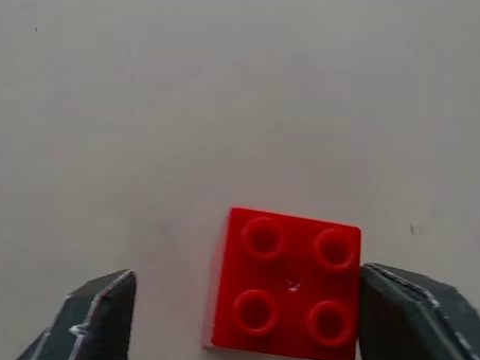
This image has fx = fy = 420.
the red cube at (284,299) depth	0.09 metres
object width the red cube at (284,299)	0.03 metres
